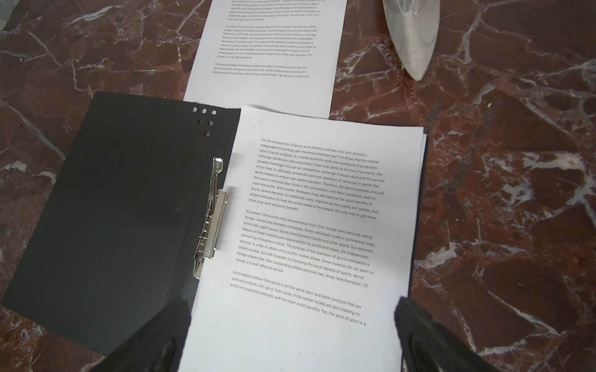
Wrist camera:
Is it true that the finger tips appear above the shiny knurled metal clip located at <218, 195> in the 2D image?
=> No.
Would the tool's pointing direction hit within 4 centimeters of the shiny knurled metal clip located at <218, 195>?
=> No.
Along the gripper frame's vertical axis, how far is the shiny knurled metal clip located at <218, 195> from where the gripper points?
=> Down 2.5 centimeters.
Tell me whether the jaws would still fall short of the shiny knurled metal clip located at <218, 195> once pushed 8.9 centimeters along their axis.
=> Yes.
